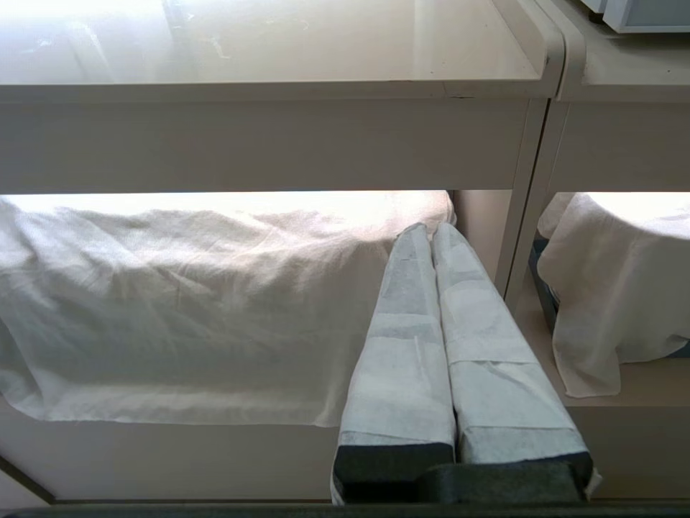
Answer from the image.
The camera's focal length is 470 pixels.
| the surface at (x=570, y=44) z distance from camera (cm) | 32.9 |
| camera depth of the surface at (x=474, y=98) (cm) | 35.7 |
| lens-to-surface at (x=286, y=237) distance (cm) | 68.6 |
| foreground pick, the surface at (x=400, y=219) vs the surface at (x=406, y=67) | surface at (x=406, y=67) |
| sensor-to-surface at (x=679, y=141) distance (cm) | 36.3 |
